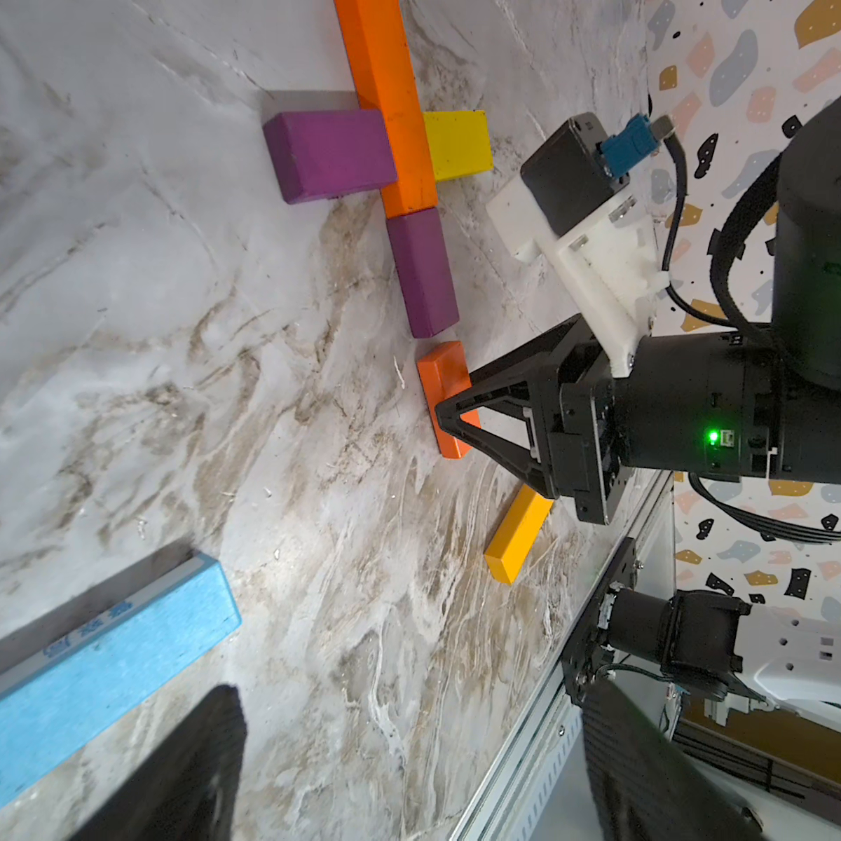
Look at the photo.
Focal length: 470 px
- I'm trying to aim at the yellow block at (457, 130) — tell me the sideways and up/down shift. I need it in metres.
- 0.024 metres right, 0.112 metres up
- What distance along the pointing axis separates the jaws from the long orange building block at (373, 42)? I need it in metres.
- 0.205 metres
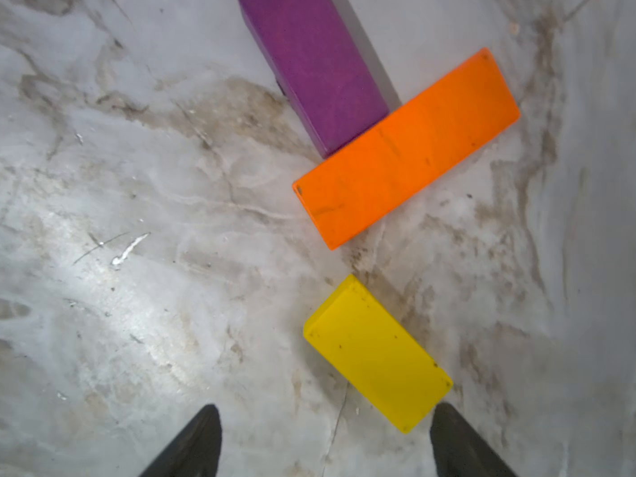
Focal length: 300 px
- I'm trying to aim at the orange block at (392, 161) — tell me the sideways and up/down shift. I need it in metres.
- 0.023 metres right, 0.064 metres up
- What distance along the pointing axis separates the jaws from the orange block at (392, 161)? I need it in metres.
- 0.053 metres
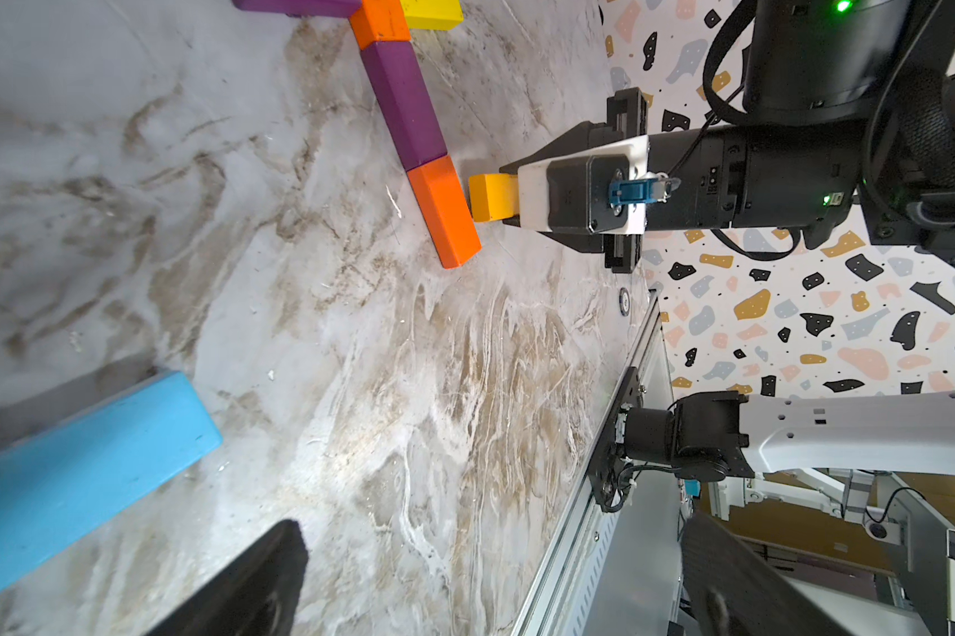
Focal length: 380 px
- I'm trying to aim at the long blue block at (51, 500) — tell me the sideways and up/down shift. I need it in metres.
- 0.120 metres left, 0.001 metres up
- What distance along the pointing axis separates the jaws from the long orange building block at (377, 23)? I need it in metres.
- 0.181 metres
